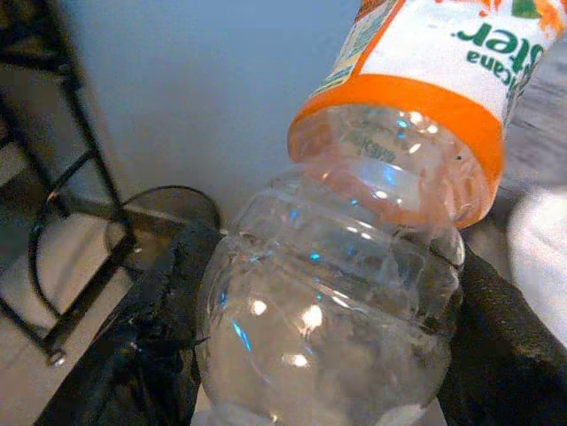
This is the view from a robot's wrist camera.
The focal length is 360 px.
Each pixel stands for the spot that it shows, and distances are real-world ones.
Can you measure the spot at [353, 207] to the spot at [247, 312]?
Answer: Around 2.9 cm.
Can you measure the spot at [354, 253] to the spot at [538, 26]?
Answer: Around 7.7 cm.
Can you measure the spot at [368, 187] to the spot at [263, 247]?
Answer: Around 2.4 cm.
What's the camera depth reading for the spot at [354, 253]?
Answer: Around 6.8 cm.
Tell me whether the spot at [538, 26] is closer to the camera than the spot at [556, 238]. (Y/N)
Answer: Y.
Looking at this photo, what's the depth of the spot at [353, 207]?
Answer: Around 7.1 cm.
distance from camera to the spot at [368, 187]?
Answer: Around 7.2 cm.
